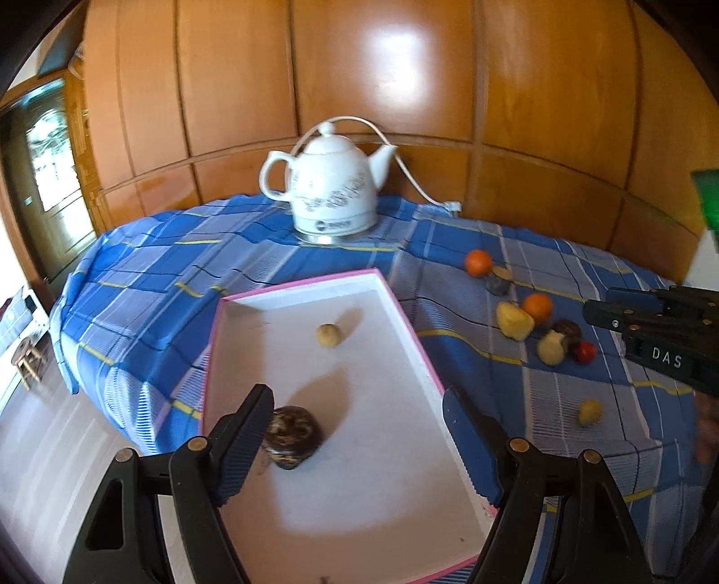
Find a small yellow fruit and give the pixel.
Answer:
(590, 412)

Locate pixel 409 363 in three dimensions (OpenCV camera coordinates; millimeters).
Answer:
(48, 47, 251)

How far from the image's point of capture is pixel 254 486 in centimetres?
16.7

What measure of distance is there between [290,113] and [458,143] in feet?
1.220

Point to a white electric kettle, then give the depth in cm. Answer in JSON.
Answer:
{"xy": [330, 198], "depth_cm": 39.1}

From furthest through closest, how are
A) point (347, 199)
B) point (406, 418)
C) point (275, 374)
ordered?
point (347, 199) → point (275, 374) → point (406, 418)

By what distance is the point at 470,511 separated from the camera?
0.146 meters

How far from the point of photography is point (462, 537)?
0.131m

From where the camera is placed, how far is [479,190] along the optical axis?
1.637 feet

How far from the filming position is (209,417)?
192 millimetres

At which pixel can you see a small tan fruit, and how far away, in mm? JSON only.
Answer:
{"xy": [328, 335], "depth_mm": 265}

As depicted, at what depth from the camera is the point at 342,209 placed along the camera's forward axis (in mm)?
404

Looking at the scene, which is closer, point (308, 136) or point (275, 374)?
point (275, 374)

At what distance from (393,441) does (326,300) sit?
18.3 centimetres

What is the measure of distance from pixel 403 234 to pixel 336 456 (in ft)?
1.221

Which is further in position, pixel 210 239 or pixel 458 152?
pixel 210 239

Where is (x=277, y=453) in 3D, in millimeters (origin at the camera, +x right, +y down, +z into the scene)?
(-55, 98, 169)

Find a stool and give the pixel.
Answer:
(27, 360)

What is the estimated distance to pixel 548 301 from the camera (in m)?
0.273

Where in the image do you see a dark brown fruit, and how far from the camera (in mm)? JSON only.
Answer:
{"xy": [292, 430], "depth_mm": 180}

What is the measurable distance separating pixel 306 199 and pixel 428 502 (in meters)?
0.415

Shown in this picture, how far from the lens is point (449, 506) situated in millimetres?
151
